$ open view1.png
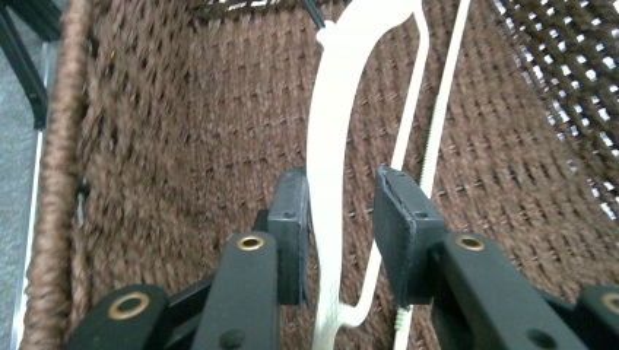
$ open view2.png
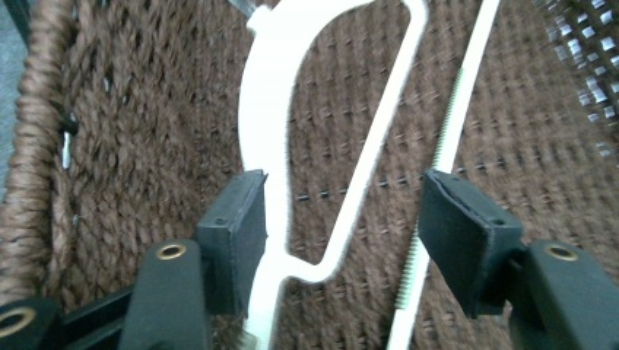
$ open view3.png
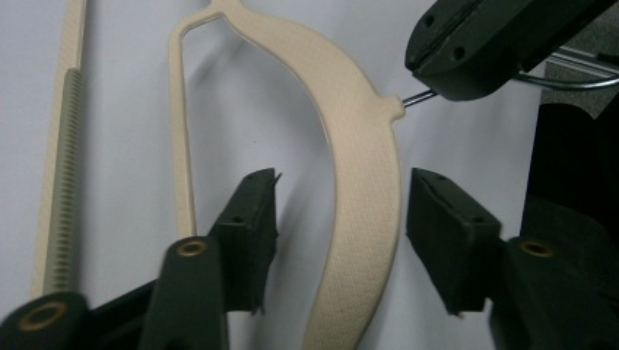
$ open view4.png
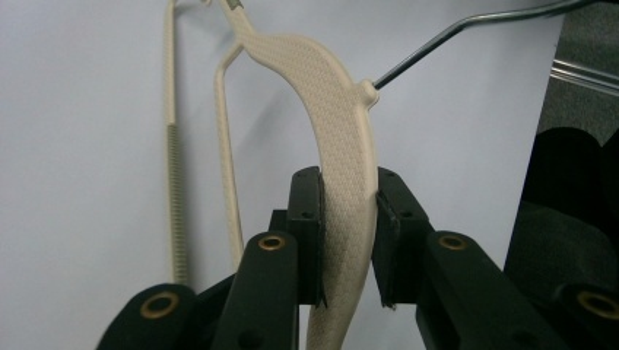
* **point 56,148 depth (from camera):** 202 mm
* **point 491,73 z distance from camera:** 211 mm
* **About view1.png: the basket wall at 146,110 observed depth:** 136 mm
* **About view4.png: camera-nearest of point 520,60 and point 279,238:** point 279,238
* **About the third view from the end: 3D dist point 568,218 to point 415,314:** 107 mm
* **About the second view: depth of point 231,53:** 214 mm
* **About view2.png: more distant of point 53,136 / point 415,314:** point 415,314
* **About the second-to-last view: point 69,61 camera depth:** 153 mm
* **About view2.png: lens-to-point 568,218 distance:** 181 mm
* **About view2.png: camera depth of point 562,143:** 196 mm
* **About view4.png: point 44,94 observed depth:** 223 mm
